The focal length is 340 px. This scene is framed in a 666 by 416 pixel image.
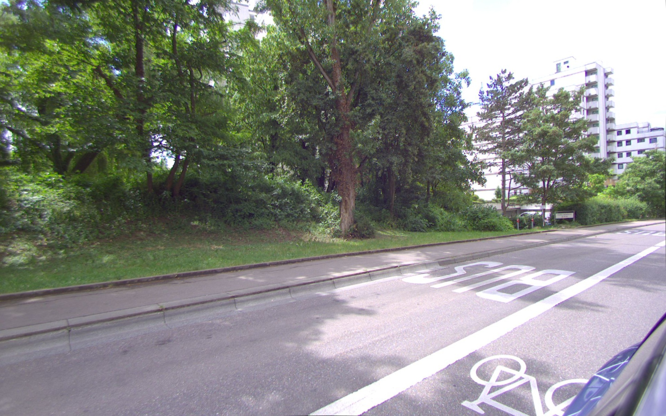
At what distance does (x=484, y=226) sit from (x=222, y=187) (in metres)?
15.3

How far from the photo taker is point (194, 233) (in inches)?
457

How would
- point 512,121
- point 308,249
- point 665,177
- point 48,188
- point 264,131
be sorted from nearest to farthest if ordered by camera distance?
1. point 308,249
2. point 48,188
3. point 264,131
4. point 512,121
5. point 665,177

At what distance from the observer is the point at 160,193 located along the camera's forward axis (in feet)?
42.5

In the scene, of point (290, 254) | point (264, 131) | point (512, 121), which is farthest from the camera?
point (512, 121)

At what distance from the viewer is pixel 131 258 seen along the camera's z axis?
337 inches

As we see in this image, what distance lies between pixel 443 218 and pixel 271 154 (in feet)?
37.2

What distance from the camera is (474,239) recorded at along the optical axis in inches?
545

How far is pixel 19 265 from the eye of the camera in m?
7.88

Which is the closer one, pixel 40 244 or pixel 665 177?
pixel 40 244

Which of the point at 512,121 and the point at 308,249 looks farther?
the point at 512,121

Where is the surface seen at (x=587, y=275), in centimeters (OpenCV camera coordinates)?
(560, 149, 744)

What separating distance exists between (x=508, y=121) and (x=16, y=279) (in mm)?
31220

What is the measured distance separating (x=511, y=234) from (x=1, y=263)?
59.3 feet

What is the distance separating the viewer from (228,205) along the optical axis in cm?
1408

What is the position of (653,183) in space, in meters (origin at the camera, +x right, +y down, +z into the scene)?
(34.25, -2.08, 36.26)

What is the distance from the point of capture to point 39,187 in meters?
11.9

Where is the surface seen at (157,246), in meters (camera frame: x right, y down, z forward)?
(-4.95, 1.19, 9.96)

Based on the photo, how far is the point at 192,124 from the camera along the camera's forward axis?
10.6m

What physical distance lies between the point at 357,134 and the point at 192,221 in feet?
22.0

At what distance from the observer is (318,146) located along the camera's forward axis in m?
13.3

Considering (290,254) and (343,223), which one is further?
(343,223)

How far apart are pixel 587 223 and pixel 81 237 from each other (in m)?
29.7
